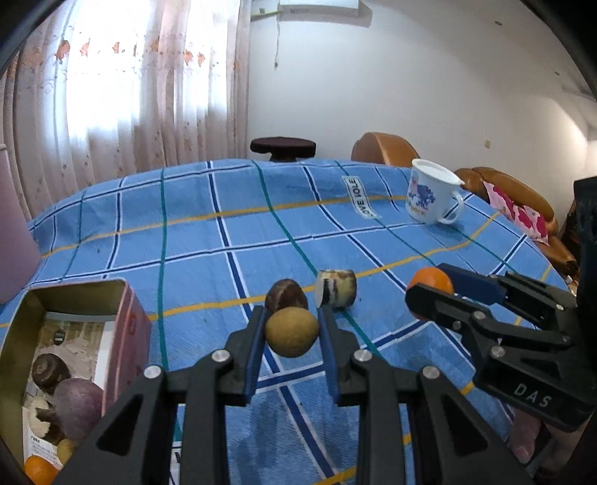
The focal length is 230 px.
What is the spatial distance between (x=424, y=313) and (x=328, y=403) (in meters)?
0.084

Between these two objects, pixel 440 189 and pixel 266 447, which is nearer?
pixel 266 447

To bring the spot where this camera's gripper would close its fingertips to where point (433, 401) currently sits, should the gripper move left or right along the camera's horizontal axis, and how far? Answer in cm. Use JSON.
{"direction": "right", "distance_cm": 4.4}

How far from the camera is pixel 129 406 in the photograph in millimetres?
46

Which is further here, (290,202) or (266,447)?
(290,202)

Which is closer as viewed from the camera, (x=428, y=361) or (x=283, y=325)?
(x=283, y=325)

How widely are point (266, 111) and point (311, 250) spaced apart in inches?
93.93

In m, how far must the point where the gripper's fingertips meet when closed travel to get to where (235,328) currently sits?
0.065

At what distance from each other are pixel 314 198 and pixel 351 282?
20.2cm

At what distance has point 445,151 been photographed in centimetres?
199.8

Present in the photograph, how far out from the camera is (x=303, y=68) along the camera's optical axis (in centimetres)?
176.3

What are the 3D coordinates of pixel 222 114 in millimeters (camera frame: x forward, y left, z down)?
(1658, 607, -1235)

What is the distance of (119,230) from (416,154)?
147.8cm

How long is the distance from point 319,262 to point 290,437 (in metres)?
0.176

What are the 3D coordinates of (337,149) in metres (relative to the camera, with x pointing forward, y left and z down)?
(2.237, -0.483, -1.135)

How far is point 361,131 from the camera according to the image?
2086mm

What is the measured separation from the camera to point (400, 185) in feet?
1.356

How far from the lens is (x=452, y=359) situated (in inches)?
5.78

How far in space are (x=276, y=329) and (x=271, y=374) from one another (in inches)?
2.42

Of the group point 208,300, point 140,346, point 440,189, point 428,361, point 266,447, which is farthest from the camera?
point 440,189

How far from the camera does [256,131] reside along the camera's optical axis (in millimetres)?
2201

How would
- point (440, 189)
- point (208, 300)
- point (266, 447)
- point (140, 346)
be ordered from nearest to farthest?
point (266, 447) < point (140, 346) < point (208, 300) < point (440, 189)

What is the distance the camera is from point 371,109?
6.321 ft

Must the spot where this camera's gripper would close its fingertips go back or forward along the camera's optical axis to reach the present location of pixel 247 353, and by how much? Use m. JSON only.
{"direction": "back", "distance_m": 0.050}

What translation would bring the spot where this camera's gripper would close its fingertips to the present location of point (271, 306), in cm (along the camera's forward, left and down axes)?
(3.1, 1.5, 0.2)

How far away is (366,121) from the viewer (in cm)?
200.8

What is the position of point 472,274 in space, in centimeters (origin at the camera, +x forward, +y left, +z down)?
(12.2, -12.5, 1.3)
